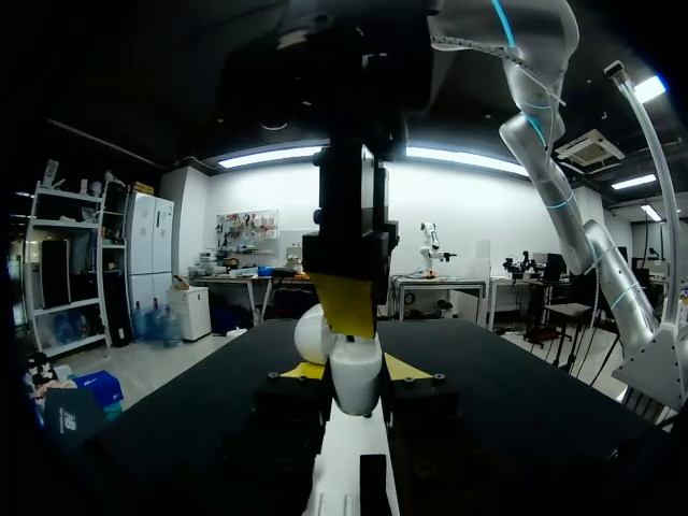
the spot at pixel [385, 313] depth (from camera) - 3.23m
farthest of the spot at pixel [369, 317] and the spot at pixel [253, 289] - the spot at pixel [253, 289]
distance from the spot at pixel [438, 305] to the spot at pixel [260, 287] - 2.52m
the spot at pixel [276, 206] range from camera - 3.17m
viewer distance to the spot at pixel [169, 241] - 2.47m
camera depth of the spot at pixel [260, 287] - 2.94m
viewer distance to the spot at pixel [438, 305] - 3.11m
line length the spot at pixel [369, 317] to the spot at pixel [253, 289] - 3.22m
